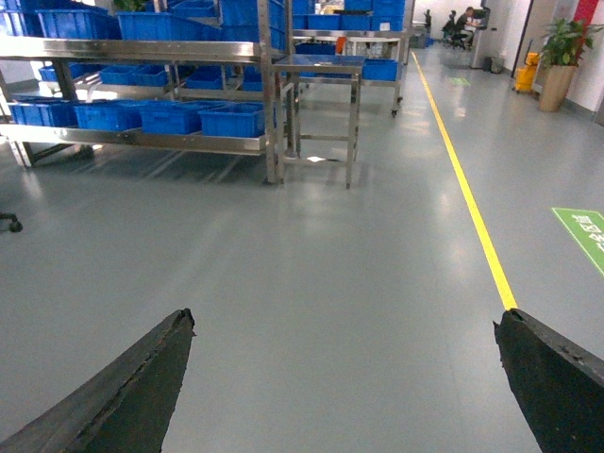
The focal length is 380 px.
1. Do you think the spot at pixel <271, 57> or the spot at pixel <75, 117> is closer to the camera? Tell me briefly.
The spot at pixel <271, 57> sits closer.
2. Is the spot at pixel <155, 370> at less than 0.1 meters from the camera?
yep
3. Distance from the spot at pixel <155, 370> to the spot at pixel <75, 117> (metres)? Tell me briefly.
Roughly 3.11 meters.
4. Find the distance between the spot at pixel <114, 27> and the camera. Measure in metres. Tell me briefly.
Close to 2.33 meters.
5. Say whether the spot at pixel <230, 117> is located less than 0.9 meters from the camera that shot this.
nope
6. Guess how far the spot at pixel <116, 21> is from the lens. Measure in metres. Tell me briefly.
I'd say 2.28 meters.
